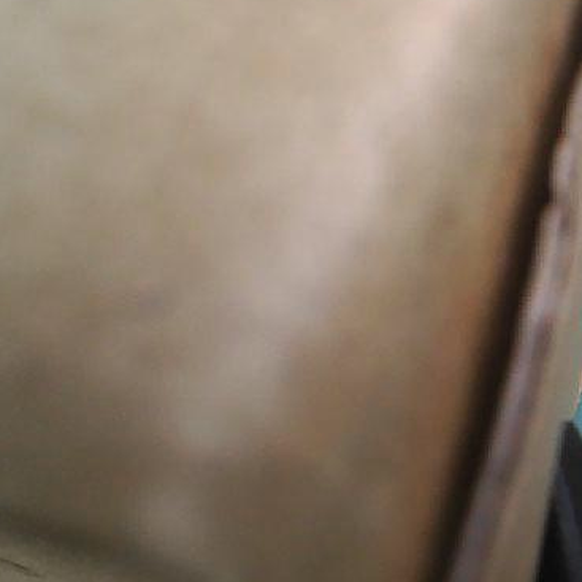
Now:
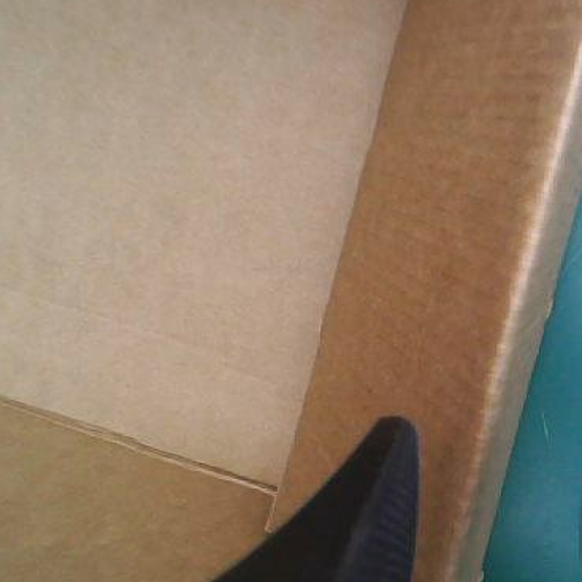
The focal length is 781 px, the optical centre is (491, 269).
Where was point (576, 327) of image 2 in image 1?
out of view
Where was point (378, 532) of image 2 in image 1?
on the gripper
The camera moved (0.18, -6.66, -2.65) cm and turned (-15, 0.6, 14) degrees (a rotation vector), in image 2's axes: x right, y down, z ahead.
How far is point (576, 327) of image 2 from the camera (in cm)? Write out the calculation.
Same point in image 1: out of view, so can't triangulate
Estimated depth ≈ 25.6 cm
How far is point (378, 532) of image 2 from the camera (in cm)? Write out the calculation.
Same point in image 1: it moves with the camera, so can't triangulate
Estimated depth ≈ 9.0 cm
